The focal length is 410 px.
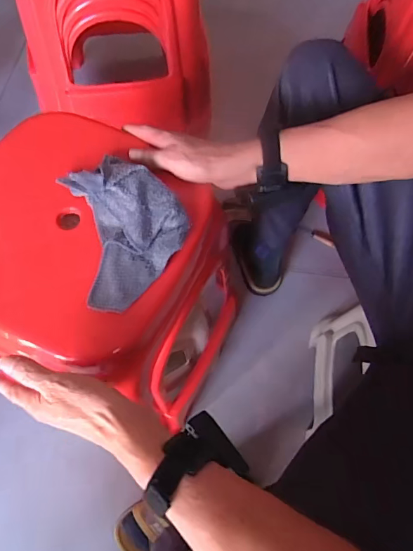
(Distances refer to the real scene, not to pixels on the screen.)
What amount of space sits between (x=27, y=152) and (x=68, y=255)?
14.9cm

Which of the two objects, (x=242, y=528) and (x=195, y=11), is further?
(x=195, y=11)

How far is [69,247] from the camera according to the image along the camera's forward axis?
18.35 inches

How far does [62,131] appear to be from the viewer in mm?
521

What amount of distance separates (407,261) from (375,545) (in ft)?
1.044

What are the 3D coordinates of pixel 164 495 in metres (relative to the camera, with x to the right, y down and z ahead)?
(-0.033, 0.169, 0.317)

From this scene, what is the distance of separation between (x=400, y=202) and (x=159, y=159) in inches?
12.06

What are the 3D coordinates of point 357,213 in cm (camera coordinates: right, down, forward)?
(20.6, -8.5, 56.0)

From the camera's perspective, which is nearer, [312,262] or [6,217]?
[6,217]

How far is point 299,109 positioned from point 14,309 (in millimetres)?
442

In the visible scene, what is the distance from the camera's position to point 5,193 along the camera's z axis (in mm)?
482

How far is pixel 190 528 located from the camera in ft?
1.024

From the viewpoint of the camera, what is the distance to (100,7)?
2.368ft

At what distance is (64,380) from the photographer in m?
0.360

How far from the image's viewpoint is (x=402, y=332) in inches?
19.66

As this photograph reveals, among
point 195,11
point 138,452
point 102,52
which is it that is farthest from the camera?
point 102,52

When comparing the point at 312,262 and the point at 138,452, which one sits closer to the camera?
the point at 138,452

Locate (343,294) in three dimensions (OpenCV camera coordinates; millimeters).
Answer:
(306, 43, 917)

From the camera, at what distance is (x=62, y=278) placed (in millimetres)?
454

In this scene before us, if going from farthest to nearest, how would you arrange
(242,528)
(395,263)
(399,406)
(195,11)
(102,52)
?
(102,52) → (195,11) → (395,263) → (399,406) → (242,528)

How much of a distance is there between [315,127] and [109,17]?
511 millimetres

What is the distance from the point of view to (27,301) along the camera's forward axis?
1.439 ft

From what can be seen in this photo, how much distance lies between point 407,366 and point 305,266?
0.507 metres
